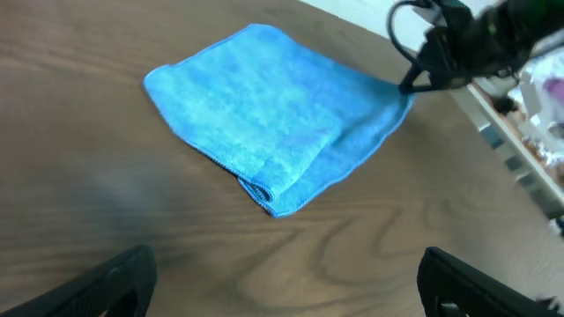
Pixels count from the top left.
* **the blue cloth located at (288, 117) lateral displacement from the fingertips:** right: 0.006 m
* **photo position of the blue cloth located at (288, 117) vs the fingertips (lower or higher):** higher
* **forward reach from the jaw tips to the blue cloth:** 0.303 m
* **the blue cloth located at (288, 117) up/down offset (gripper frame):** down: 0.048 m
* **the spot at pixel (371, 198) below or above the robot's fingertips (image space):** above
